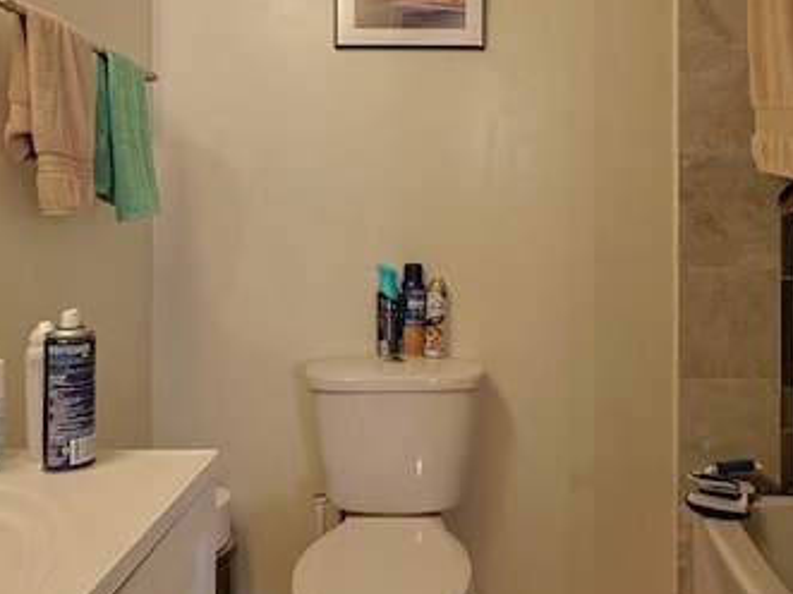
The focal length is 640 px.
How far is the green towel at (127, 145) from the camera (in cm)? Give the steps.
Opposite edges: (126, 56), (126, 221)
Physical size ≈ 32.0 cm
Size in the image = 221 − 56 = 165 px
Depth = focal length × physical size ÷ size in the image = 640 × 32.0 ÷ 165 = 124.1 cm
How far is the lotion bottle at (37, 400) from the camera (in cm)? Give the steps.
Opposite edges: (41, 320), (29, 459)
Physical size ≈ 17.5 cm
Size in the image = √((41 − 29)² + (459 − 320)²) = 140 px
Depth = focal length × physical size ÷ size in the image = 640 × 17.5 ÷ 140 = 80.0 cm
